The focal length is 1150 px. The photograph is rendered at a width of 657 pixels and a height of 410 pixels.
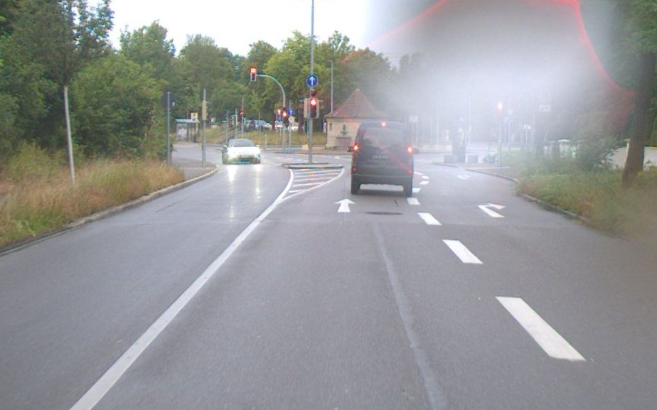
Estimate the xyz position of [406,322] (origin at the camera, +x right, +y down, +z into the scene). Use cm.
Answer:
(63, 91, 930)

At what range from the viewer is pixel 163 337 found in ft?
28.4

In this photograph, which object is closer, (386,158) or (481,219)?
(481,219)

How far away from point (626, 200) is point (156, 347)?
13550 mm

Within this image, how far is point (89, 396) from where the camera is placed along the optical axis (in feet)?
22.3

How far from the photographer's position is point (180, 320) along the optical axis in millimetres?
9426

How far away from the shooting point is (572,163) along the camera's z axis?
94.9 feet

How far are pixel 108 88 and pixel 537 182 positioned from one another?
89.9 ft

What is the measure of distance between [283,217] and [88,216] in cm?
350

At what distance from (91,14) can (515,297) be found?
13914mm

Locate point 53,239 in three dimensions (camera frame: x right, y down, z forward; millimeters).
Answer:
(-4068, 468, 17270)

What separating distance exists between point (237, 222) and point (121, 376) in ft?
39.2

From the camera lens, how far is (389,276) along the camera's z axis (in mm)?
12095

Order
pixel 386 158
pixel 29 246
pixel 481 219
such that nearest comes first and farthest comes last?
pixel 29 246, pixel 481 219, pixel 386 158

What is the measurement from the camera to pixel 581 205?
73.7ft

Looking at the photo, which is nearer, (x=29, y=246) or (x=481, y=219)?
(x=29, y=246)

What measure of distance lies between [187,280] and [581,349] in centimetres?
492

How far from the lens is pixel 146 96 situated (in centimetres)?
5293

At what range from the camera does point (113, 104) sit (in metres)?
50.1

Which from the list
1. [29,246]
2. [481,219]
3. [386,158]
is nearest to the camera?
[29,246]

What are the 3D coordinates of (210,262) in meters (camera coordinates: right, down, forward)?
(-1.34, 0.62, 13.30)

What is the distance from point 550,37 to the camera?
51508 mm
